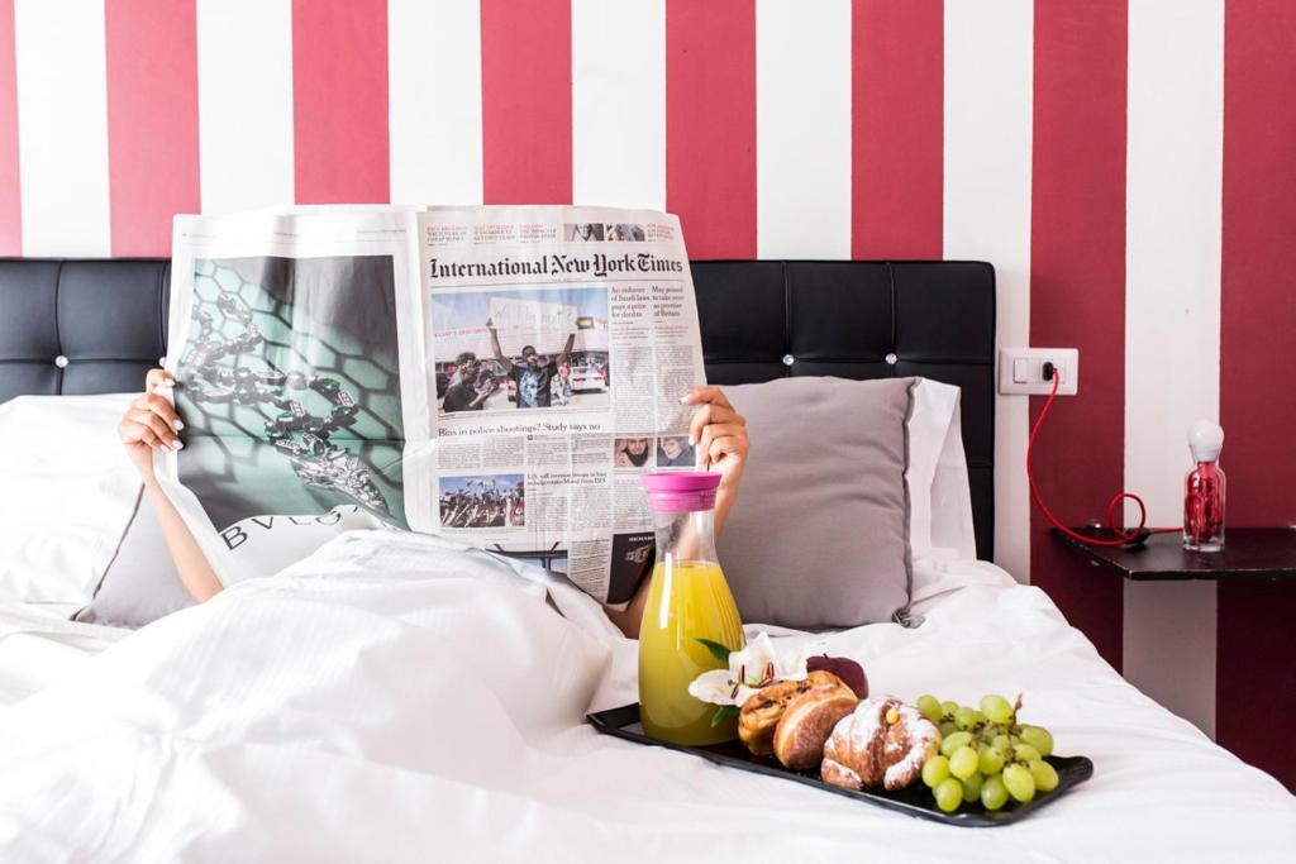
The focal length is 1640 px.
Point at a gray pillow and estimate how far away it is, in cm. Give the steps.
Position in the image: (822, 504)
Edges: (811, 629), (832, 380)
Span in the image = √((832 − 811)² + (629 − 380)²) = 250 px
Real span ≈ 36.6 cm
Distance from the camera = focal length × real span ÷ span in the image = 1640 × 36.6 ÷ 250 = 240.1 cm
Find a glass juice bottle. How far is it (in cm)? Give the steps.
Position in the image: (684, 612)
Edges: (681, 743), (686, 473)
Span in the image = √((686 − 681)² + (743 − 473)²) = 270 px
Real span ≈ 28.5 cm
Distance from the camera = focal length × real span ÷ span in the image = 1640 × 28.5 ÷ 270 = 173.1 cm
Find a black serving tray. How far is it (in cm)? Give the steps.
Position in the image: (885, 800)
Edges: (586, 717), (1091, 776)
Span in the image = √((1091 − 586)² + (776 − 717)²) = 508 px
Real span ≈ 49.3 cm
Distance from the camera = focal length × real span ÷ span in the image = 1640 × 49.3 ÷ 508 = 159.2 cm
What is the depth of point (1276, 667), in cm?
284.8
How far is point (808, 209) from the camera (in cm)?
282.5
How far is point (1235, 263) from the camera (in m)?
2.820
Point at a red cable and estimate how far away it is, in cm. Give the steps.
Position in the image: (1110, 505)
Edges: (1030, 428), (1128, 542)
Span in the image = √((1128 − 1030)² + (542 − 428)²) = 150 px
Real span ≈ 25.0 cm
Distance from the camera = focal length × real span ÷ span in the image = 1640 × 25.0 ÷ 150 = 273.3 cm
